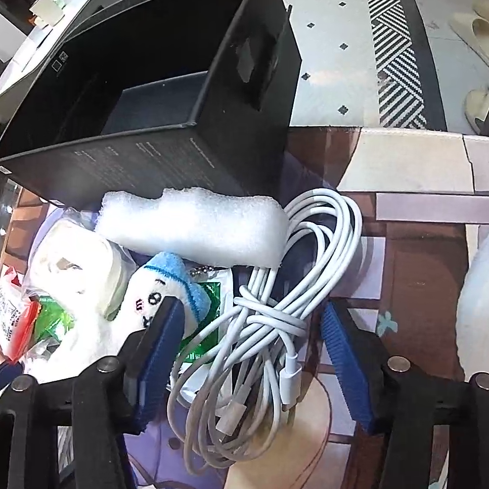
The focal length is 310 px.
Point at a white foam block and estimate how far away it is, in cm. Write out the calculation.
Position in the image: (202, 226)
Edges: (188, 259), (197, 187)
Size in pixels = sqrt((197 - 188)**2 + (259 - 187)**2) = 73 px
Actual size ~ 3.0 cm
Distance = focal length * actual size / size in pixels = 310 * 3.0 / 73 = 12.7 cm
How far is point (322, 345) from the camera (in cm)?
12.4
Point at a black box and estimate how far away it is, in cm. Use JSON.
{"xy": [174, 91], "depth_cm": 20.8}
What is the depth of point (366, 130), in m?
0.147
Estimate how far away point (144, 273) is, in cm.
12.8
